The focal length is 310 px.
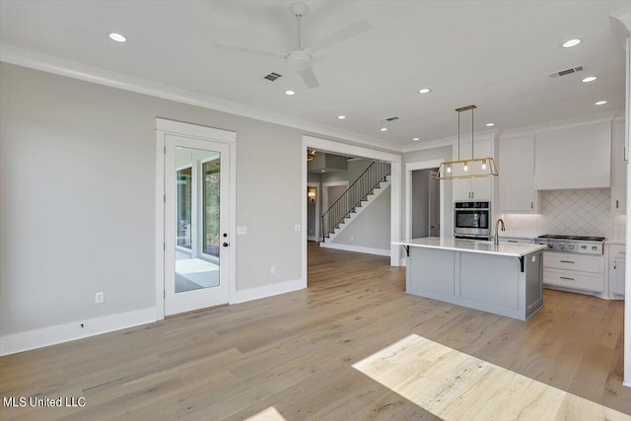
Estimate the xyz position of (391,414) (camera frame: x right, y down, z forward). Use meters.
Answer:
(0.55, 1.48, 2.23)

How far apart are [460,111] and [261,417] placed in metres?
4.94

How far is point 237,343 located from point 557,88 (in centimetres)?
507

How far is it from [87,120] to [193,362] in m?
2.92

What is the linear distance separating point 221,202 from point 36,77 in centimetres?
241

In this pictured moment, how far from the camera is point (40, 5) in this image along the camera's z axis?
2.41 meters

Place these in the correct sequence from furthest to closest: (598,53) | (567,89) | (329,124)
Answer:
1. (329,124)
2. (567,89)
3. (598,53)

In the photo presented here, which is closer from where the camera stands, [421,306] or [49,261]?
[49,261]

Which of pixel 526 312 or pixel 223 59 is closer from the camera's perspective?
pixel 223 59

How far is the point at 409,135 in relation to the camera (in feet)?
21.6

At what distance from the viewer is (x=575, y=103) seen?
454 centimetres

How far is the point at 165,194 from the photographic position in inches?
161

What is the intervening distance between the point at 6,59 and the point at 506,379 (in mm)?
5603

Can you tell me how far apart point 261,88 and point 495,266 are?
13.1 ft

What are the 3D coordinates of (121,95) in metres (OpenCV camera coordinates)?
(-2.35, -1.40, 3.73)

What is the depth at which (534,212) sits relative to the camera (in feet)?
19.2

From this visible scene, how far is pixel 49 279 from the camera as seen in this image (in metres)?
3.29

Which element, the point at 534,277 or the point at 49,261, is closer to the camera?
the point at 49,261

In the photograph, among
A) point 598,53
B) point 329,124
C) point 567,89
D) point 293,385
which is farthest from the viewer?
point 329,124

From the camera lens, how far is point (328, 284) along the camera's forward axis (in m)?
6.00

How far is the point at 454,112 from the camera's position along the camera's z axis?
501 centimetres

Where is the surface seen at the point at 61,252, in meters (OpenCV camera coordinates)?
(-2.77, 0.46, 3.36)

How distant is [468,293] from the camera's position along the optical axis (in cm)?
455
